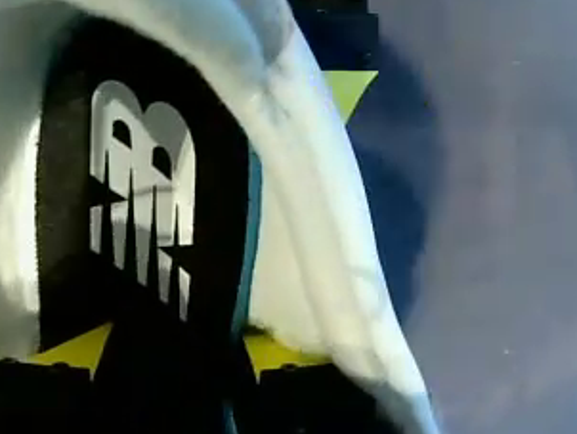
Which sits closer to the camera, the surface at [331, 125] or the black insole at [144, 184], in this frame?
surface at [331, 125]
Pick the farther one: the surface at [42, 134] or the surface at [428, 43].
surface at [428, 43]
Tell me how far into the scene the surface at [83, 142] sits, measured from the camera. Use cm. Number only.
9.6
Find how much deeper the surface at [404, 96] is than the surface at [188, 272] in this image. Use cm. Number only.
4.4
